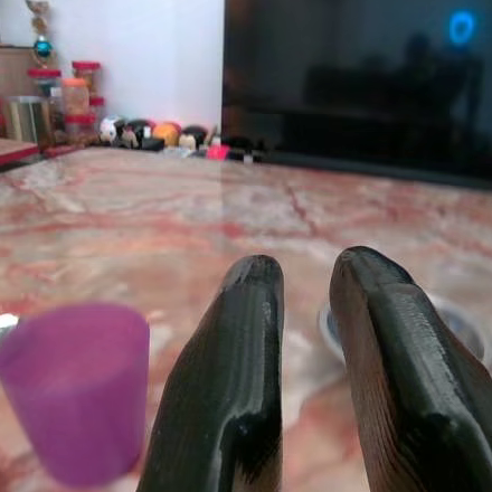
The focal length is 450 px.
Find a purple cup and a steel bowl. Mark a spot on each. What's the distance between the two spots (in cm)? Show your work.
Purple cup: at (76, 389), depth ≈ 21.1 cm
Steel bowl: at (466, 328), depth ≈ 35.1 cm
Difference across the image ≈ 24.3 cm
Depth difference = 35.1 − 21.1 = 14.0 cm
Straight-line distance = √(difference across the image² + depth difference²) = √(24.3² + 14.0²) = 28.0 cm
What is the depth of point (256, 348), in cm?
6.7
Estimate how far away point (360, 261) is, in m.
0.092
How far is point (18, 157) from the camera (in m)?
0.968
